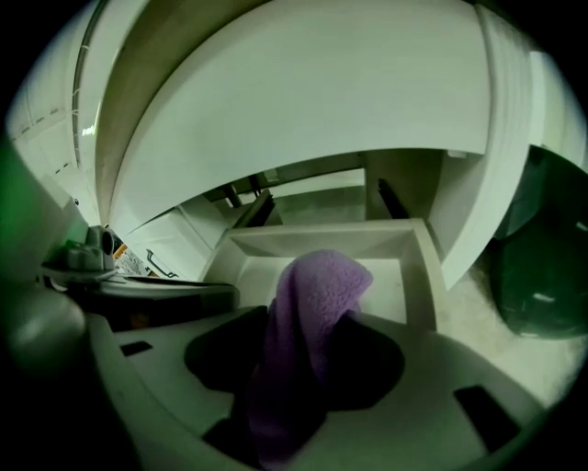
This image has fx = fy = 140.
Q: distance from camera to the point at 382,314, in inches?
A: 4.8 inches
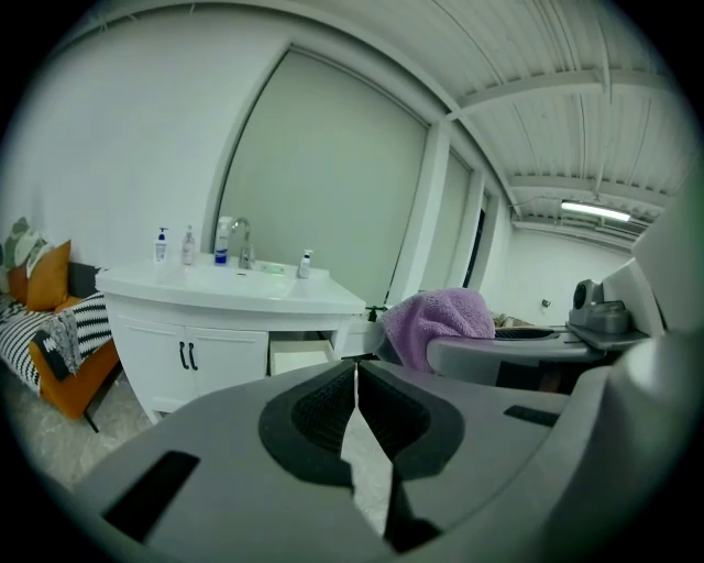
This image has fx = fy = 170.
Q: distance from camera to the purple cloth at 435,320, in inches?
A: 4.6 inches
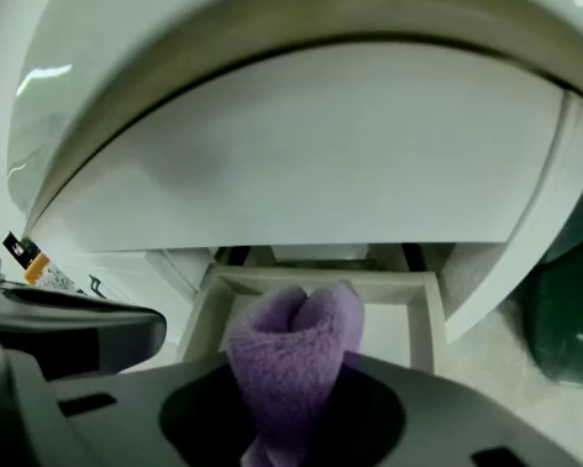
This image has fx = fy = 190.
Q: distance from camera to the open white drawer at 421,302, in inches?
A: 6.0 inches
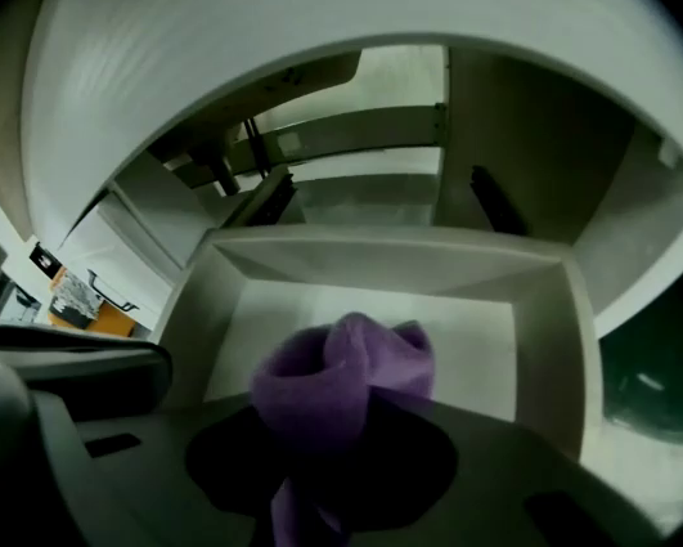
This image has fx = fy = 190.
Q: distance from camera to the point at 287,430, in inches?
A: 2.4 inches
